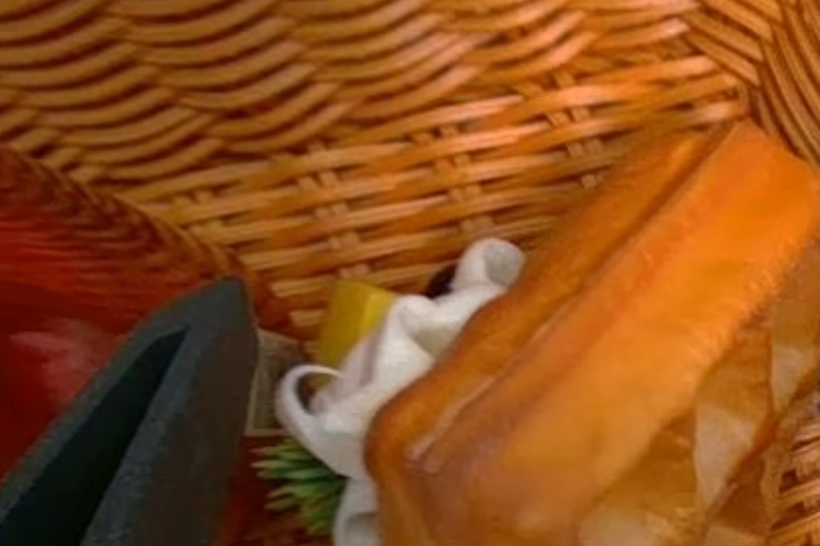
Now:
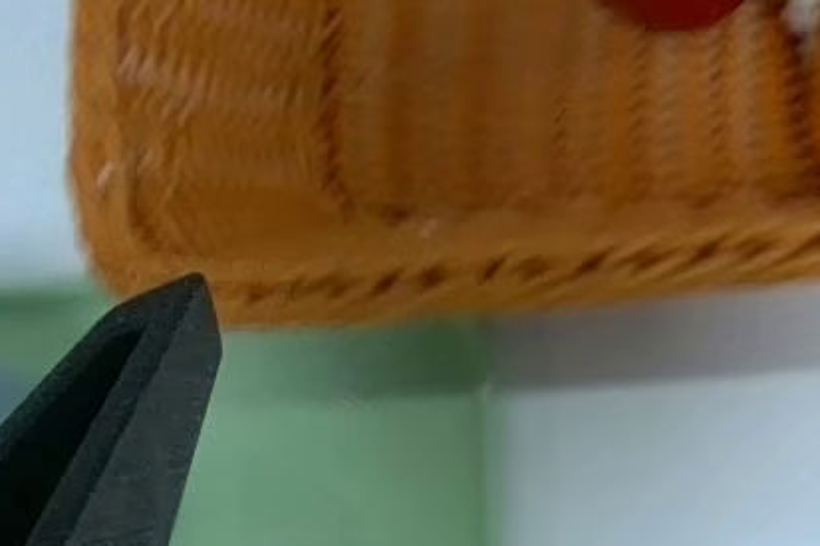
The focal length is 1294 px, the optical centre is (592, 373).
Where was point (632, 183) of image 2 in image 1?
out of view
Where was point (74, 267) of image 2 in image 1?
out of view
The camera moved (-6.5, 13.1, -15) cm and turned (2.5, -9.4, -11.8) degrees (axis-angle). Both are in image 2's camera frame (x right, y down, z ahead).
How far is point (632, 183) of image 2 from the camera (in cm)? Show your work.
In image 1: out of view, so can't triangulate
Depth by eye ≈ 37.9 cm
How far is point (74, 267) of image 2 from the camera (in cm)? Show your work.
In image 1: out of view, so can't triangulate
Depth by eye ≈ 41.5 cm
